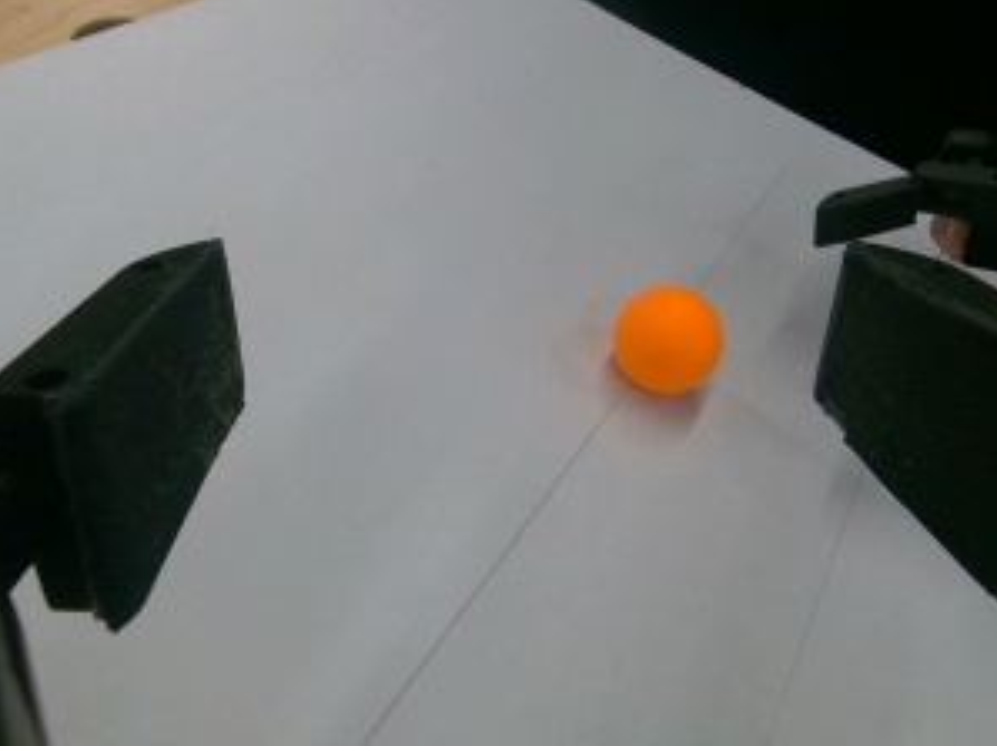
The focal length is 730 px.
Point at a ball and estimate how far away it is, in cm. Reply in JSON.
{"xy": [670, 339], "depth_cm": 25.5}
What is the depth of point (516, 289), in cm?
30.0
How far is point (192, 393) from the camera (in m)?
0.09
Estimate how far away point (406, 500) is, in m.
0.23
